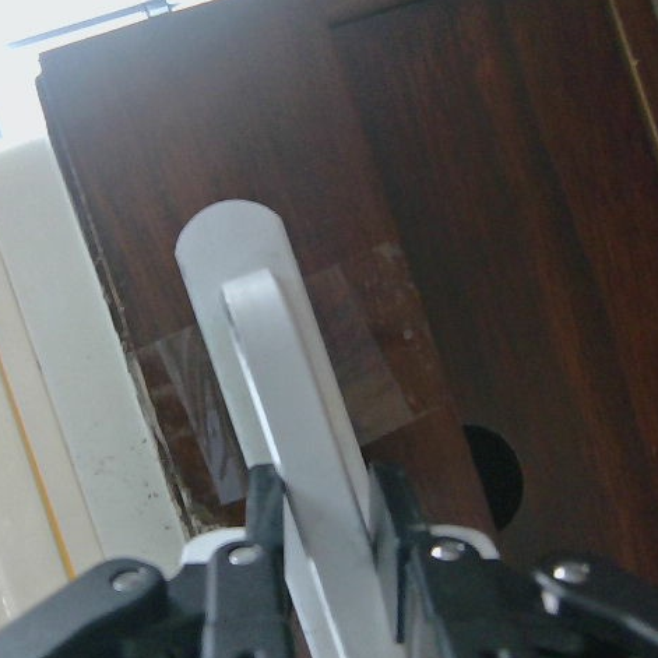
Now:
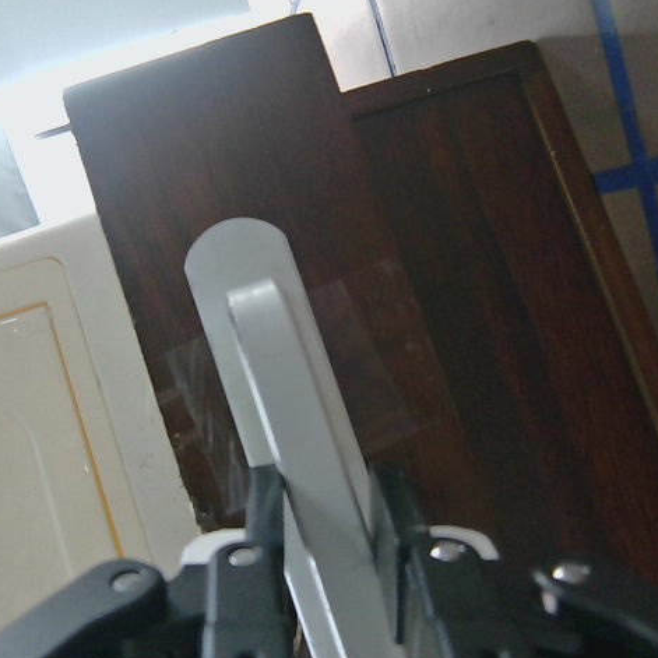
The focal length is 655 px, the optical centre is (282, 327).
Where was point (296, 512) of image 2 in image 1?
moved
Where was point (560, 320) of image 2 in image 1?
[634, 285]
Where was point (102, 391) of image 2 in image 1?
[44, 377]
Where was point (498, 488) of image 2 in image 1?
[547, 496]
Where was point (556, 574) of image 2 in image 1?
on the gripper
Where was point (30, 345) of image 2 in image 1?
out of view
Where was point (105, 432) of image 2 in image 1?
[50, 429]
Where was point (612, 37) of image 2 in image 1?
out of view
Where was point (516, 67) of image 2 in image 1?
out of view
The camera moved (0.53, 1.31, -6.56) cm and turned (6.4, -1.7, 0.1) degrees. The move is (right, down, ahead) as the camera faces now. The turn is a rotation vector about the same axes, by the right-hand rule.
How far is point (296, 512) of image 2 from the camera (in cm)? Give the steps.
Same point in image 1: it moved, so can't triangulate
Depth ≈ 15.1 cm
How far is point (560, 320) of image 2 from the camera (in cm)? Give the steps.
Same point in image 1: (634, 285)
Lens distortion: small
Without the rotation = (634, 285) rotated by (-6.4, 1.7, -0.1) degrees = (659, 358)
Shift in x = 659 - 560 = 99 px
Pixels from centre = 659 - 282 = 377 px
Depth = (focal length · move right - pixels from centre · move ahead) / shift = (655 · 0.53 - 377 · (-6.56)) / 99 = (347.15 - (-2473.12)) / 99 = 2820.27 / 99 = 28.5 cm
